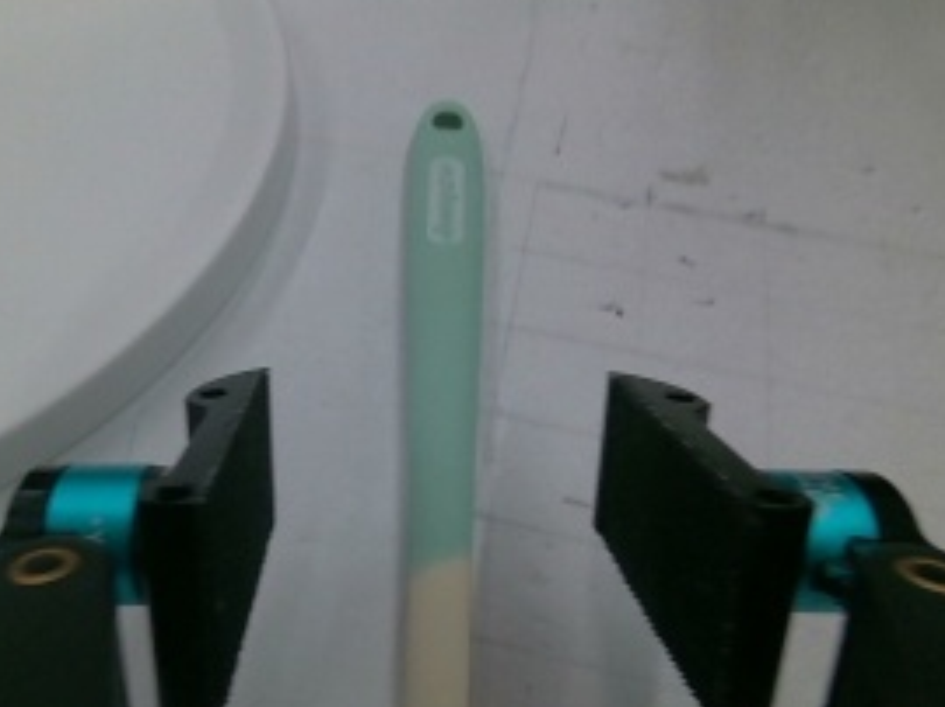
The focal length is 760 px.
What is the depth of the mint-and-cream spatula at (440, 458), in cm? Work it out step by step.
Actual size ~ 1.2 cm
Endpoints: (402, 458), (472, 459)
Apparent size = sqrt((472 - 402)**2 + (459 - 458)**2) = 70 px
Distance = focal length * actual size / apparent size = 760 * 1.2 / 70 = 13.0 cm
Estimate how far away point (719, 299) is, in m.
0.148
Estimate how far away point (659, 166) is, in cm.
16.7
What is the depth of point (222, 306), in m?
0.145
